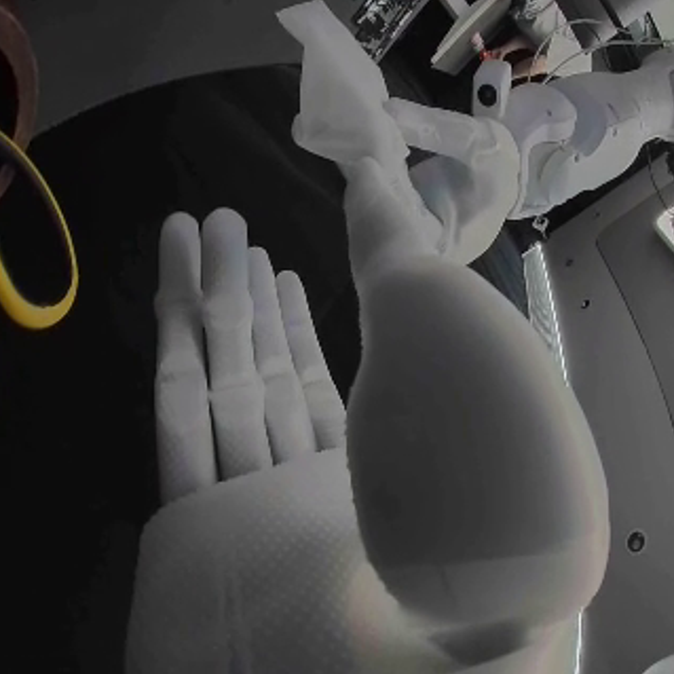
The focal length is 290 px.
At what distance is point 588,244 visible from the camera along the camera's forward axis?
5.597 feet

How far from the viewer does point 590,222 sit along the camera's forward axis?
1765mm

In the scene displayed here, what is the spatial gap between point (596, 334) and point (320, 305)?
1.811 metres

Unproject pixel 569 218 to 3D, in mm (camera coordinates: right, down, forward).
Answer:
(2224, -909, 2034)

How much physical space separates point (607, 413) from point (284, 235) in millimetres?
1700

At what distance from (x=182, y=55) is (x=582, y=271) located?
8.293ft

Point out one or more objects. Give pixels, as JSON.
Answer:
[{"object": "bare palm", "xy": [279, 512]}]

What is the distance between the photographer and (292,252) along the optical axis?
0.683 metres

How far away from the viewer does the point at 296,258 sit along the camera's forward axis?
0.685 m

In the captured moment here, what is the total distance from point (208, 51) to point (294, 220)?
47.8cm

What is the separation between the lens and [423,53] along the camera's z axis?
1.997 meters

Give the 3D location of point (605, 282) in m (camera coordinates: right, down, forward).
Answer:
(1.882, -0.292, 1.403)

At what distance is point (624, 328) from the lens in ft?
3.731

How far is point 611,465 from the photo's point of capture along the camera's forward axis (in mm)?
909

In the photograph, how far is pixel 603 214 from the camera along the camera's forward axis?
166.1cm

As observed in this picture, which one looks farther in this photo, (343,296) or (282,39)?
(343,296)

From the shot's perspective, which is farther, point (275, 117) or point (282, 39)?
point (275, 117)
